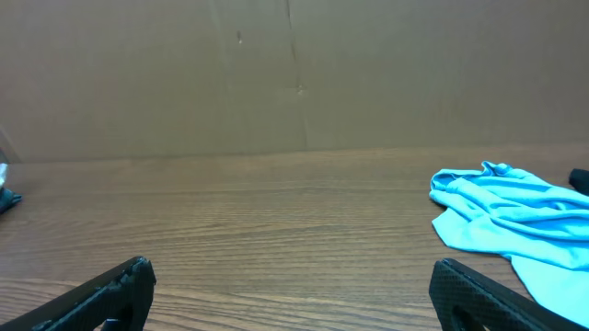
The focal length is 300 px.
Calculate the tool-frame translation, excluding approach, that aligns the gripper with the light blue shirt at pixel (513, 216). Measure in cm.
right by 26.1; down by 13.0
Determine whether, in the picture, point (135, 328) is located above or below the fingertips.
below
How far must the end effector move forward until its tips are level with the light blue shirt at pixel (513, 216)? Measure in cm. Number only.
22.2
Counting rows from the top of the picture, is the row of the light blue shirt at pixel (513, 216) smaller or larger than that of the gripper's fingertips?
smaller
